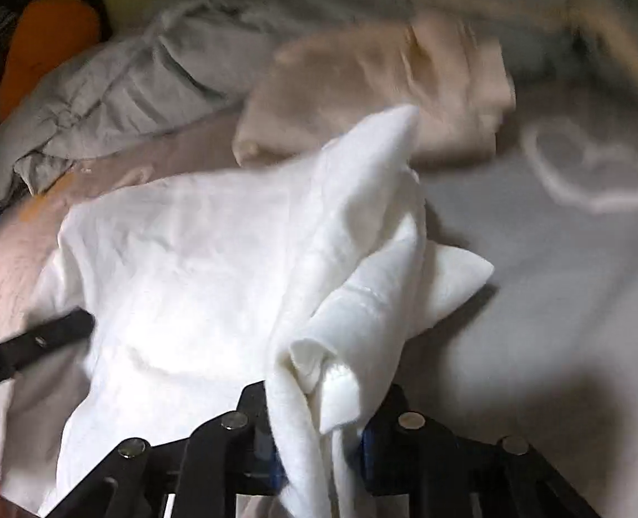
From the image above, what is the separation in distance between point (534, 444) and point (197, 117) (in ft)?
1.658

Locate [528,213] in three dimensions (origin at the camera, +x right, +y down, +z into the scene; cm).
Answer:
(12.0, -2.7, 16.9)

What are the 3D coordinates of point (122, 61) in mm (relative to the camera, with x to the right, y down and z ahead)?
(-362, -368, 477)

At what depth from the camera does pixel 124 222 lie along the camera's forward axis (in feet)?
0.623

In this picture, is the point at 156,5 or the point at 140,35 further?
the point at 156,5

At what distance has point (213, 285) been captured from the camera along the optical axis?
154 millimetres

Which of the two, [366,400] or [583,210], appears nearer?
[366,400]

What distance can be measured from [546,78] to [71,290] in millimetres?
479

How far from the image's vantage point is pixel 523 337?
125 millimetres

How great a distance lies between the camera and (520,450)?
62 mm

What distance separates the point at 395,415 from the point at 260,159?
0.220 metres

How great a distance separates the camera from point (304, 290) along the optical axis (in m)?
0.104

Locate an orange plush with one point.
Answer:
(44, 42)

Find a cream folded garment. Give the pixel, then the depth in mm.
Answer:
[377, 81], 230 mm

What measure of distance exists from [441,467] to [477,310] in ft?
0.317

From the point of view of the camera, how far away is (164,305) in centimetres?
15.6

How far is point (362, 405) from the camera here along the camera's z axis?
80 mm

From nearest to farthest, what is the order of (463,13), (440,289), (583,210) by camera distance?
(440,289) < (583,210) < (463,13)

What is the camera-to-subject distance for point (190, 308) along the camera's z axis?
0.492 feet

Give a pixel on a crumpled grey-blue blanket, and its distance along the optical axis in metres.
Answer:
(127, 99), 0.458 metres
